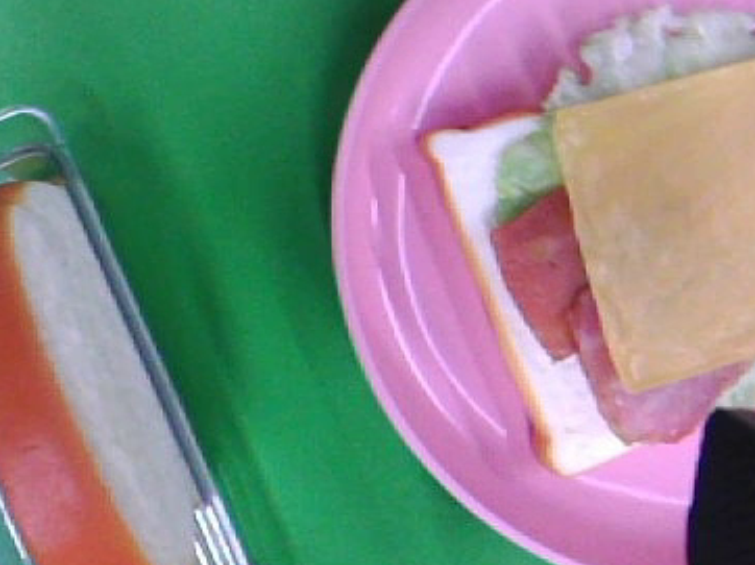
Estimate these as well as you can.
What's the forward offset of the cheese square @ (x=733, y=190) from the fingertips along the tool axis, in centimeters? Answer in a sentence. In the pointing direction, the distance still to close between the jaws and the cheese square @ (x=733, y=190) is 17.3 centimeters.
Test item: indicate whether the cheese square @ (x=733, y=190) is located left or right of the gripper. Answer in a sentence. In the photo, the cheese square @ (x=733, y=190) is found to the right of the gripper.
